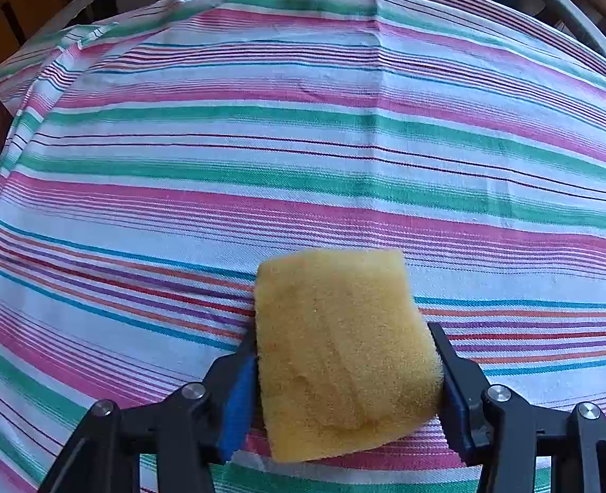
What depth would a depth sensor at the camera report for the striped tablecloth at (347, 128)? Answer in centimeters. Number only.

16.7

How distant is the striped tablecloth at (347, 128) from the yellow sponge at (341, 350)? Answer in centimeters. Number only.

12.0

Estimate the camera's range to the yellow sponge at (341, 350). Answer in centimeters. Number only.

9.4

